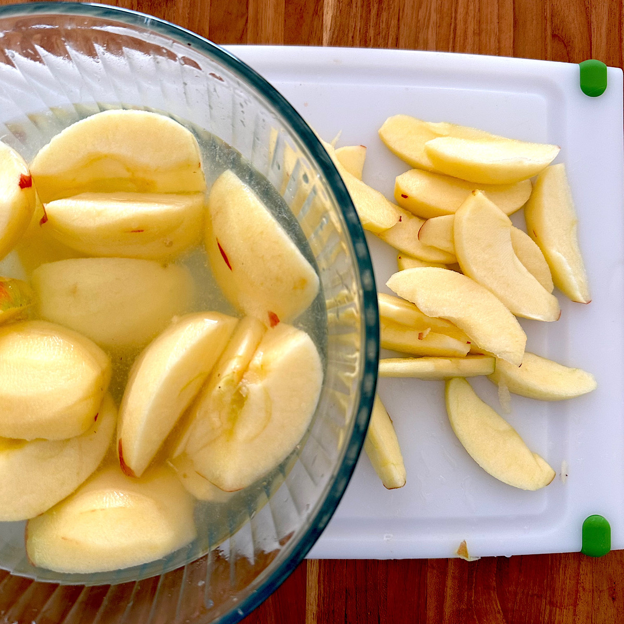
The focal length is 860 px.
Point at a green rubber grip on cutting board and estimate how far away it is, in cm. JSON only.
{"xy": [596, 536], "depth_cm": 44.2}
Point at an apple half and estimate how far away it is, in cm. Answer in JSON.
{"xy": [119, 157], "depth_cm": 34.1}
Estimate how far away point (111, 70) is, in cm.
36.9
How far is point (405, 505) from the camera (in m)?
0.432
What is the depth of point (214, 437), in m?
0.341
